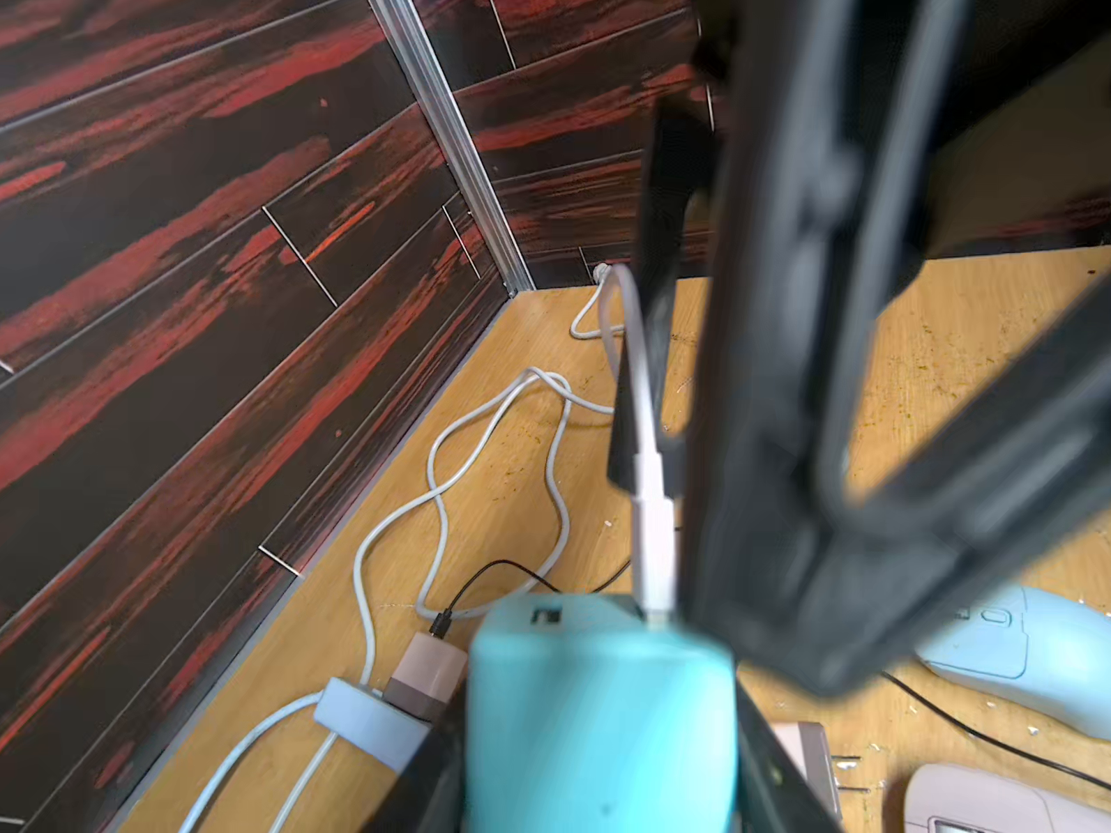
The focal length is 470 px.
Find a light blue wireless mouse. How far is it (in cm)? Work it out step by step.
Pixel: (1031, 648)
Edge pixels: (1034, 709), (1077, 603)
Apparent size = sqrt((1077 - 1034)^2 + (709 - 603)^2) = 114 px
True size: about 5.5 cm
Depth = focal length * true size / apparent size = 470 * 5.5 / 114 = 22.7 cm
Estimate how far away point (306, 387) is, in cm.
49.8
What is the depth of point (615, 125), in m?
0.557
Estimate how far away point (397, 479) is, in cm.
53.4
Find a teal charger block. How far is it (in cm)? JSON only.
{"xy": [599, 700], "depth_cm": 6.3}
